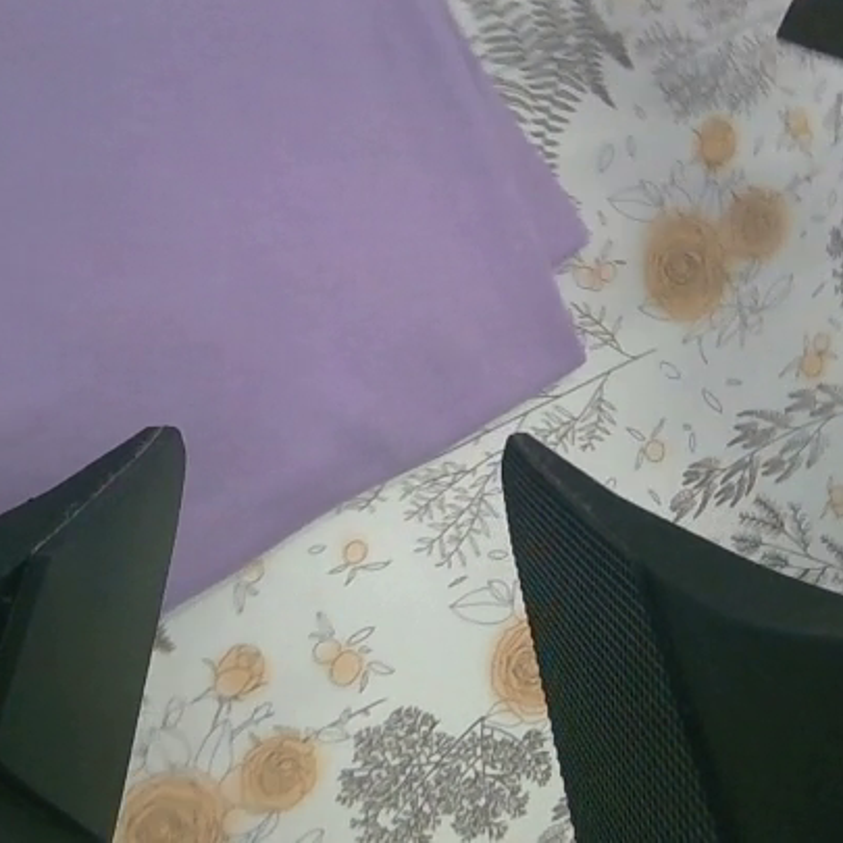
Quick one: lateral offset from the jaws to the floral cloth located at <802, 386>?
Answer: Looks like 201 millimetres right.
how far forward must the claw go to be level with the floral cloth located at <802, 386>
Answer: Approx. 135 millimetres.
